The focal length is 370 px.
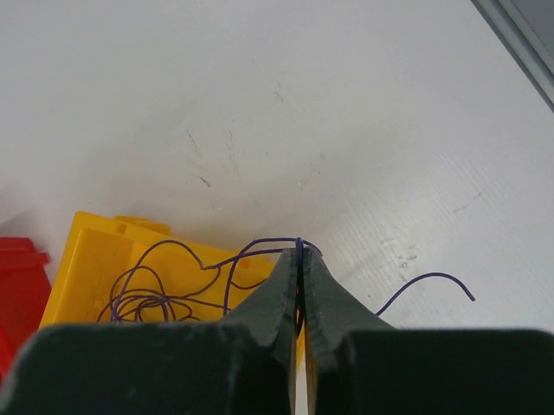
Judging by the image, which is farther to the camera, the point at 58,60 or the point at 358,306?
the point at 58,60

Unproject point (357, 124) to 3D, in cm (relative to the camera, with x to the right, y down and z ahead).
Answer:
(7.3, -7.5, 33.5)

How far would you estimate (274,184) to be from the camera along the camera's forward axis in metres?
0.337

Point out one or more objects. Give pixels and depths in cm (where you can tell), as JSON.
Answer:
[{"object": "purple cable", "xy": [235, 258]}, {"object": "yellow bin", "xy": [97, 259], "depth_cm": 29.0}]

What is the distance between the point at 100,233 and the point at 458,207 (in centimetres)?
29.2

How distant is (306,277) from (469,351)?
0.259 feet

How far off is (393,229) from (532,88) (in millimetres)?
183

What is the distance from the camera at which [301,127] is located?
0.340m

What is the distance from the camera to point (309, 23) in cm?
34.9

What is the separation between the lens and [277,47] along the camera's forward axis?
1.149 ft

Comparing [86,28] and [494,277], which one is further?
[86,28]

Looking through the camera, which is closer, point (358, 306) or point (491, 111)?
point (358, 306)

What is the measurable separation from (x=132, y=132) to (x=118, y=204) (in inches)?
2.66

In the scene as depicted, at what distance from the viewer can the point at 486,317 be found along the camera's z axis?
1.015ft

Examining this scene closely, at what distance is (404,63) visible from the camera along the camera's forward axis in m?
0.337

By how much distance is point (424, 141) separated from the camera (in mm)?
328

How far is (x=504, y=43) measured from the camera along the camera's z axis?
333 millimetres

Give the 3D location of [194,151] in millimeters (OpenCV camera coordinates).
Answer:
(-76, -51, 348)
